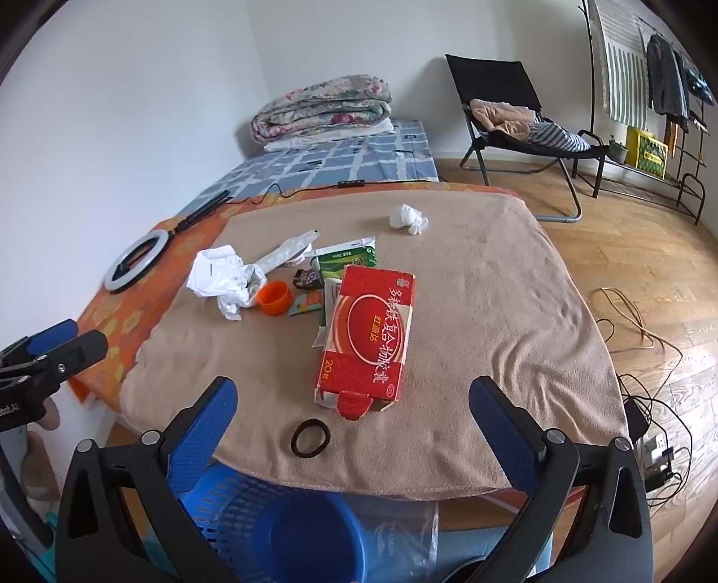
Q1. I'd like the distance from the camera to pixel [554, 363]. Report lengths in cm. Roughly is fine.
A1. 23

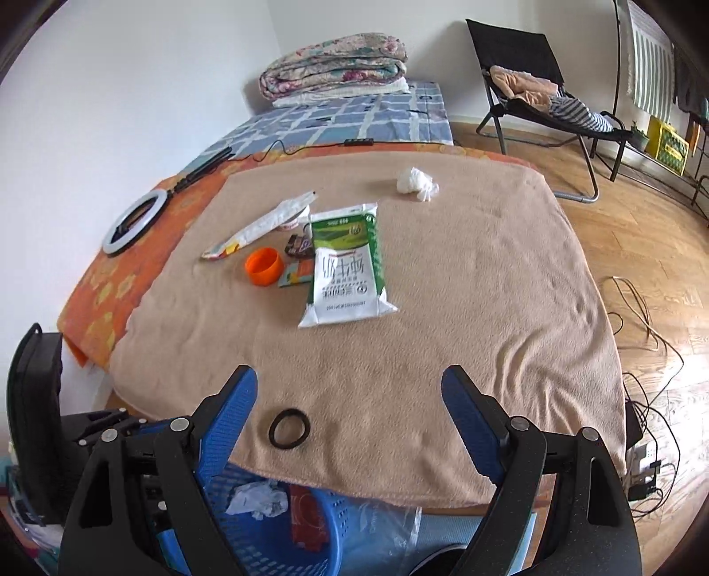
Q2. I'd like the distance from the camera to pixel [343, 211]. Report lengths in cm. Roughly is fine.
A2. 30

